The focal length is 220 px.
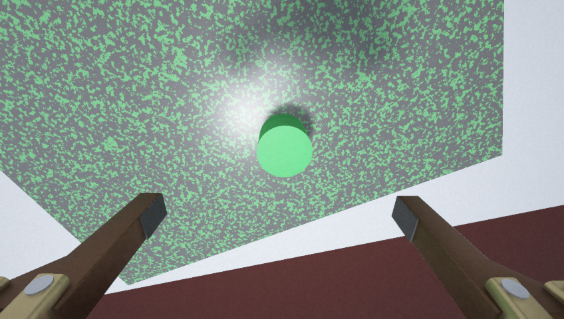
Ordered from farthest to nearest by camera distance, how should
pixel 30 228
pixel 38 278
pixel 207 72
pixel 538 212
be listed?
pixel 538 212
pixel 30 228
pixel 207 72
pixel 38 278

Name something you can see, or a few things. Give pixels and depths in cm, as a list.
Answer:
- cylinder [284,146]: 20.6 cm

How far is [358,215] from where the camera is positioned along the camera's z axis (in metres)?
0.301

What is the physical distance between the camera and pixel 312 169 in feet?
0.879

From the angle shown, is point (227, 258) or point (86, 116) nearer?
point (86, 116)

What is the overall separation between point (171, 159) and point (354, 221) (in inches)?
9.80

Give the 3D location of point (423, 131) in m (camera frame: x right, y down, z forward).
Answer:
(0.162, -0.032, 0.253)

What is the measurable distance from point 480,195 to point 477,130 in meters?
0.098

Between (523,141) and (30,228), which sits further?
(30,228)

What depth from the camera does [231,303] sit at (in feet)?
5.063

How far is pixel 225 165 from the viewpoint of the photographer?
0.860 ft

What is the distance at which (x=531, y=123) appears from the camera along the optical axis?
253mm

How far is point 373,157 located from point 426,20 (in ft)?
0.465

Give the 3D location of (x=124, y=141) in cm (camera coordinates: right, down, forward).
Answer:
(-17.5, -2.0, 24.5)

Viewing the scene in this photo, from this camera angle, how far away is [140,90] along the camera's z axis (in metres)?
0.223

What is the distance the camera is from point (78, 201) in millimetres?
276

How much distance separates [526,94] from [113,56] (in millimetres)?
425

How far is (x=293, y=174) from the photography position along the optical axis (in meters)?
0.219
